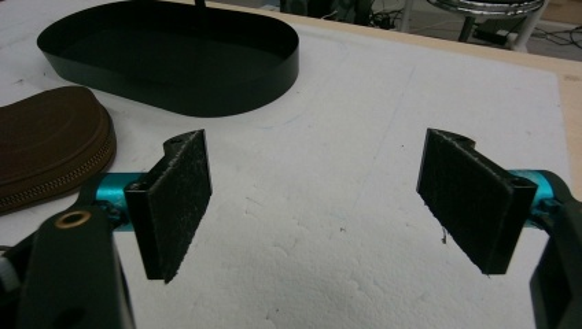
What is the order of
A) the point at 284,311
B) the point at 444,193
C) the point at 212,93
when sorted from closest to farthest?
the point at 444,193 → the point at 284,311 → the point at 212,93

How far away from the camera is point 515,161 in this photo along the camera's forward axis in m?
0.21

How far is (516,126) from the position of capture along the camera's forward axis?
233 mm

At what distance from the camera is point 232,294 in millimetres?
153

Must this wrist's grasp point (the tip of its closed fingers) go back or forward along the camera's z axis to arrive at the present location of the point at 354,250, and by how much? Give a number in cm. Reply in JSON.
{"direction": "forward", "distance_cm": 5.4}

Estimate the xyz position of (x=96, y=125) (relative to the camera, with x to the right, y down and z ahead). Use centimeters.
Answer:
(-13.9, -2.8, 21.2)

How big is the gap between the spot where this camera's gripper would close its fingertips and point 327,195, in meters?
0.08

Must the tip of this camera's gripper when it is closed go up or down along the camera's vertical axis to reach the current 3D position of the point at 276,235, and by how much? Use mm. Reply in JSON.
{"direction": "down", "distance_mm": 35}

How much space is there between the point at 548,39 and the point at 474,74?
2028 millimetres

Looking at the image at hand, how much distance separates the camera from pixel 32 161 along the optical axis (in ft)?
0.62

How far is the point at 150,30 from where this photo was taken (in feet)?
1.27

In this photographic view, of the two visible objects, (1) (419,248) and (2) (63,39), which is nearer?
(1) (419,248)

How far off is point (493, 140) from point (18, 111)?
0.36 meters

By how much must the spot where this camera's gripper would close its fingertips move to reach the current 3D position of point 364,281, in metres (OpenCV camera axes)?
(0.029, 0.055, 0.042)

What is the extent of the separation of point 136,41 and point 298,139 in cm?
27.4

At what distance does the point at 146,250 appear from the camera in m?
0.07

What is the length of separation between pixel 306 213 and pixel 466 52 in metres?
0.28

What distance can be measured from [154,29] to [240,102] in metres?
0.23

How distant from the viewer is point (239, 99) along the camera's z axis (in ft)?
0.81

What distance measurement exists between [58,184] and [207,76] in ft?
0.55

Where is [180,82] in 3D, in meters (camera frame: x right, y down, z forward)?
(-0.110, -0.081, 0.298)

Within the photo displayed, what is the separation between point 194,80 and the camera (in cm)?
30.0

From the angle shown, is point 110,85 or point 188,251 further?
point 110,85

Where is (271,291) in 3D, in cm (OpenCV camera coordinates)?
(-1.0, 6.5, 15.3)

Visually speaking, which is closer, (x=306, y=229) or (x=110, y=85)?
(x=306, y=229)

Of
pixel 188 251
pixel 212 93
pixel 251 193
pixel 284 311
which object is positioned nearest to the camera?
pixel 284 311

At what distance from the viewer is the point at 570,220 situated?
0.07m
